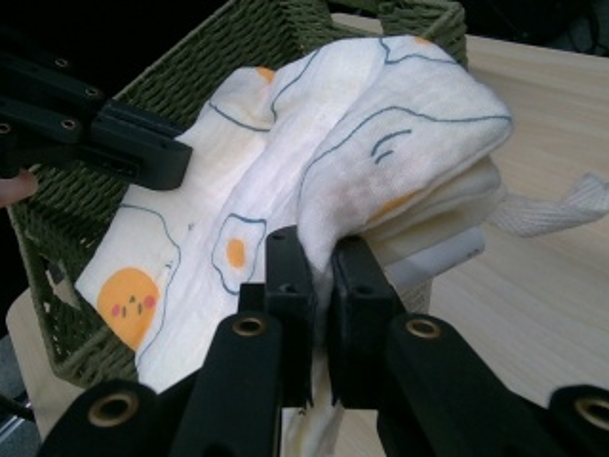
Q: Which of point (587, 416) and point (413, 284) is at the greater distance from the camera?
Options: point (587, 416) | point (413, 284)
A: point (413, 284)
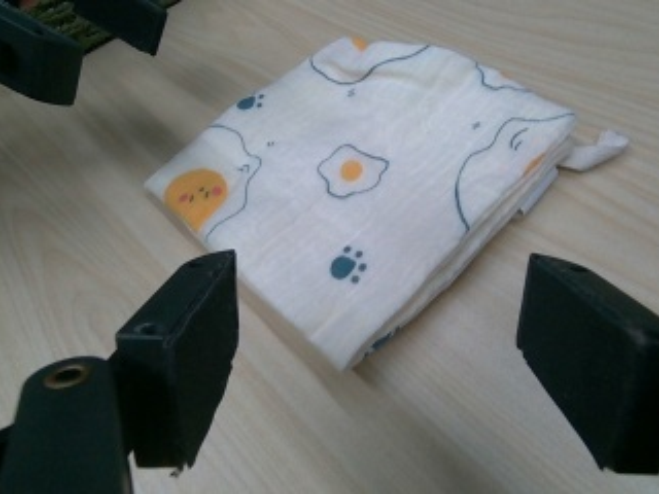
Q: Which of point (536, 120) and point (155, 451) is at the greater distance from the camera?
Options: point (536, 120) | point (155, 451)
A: point (536, 120)
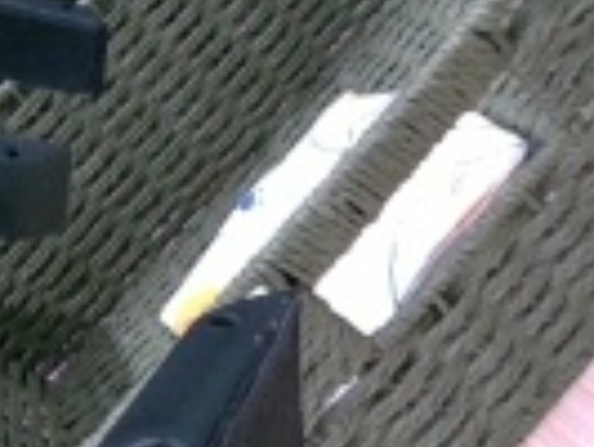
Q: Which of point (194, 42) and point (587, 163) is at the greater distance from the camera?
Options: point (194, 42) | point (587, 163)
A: point (194, 42)
